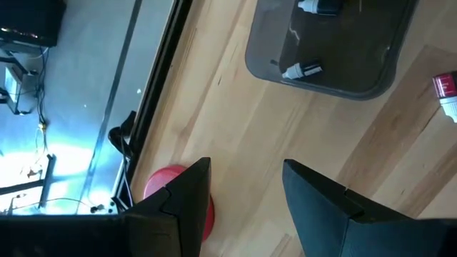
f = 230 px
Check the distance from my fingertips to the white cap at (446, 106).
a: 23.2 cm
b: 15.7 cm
a
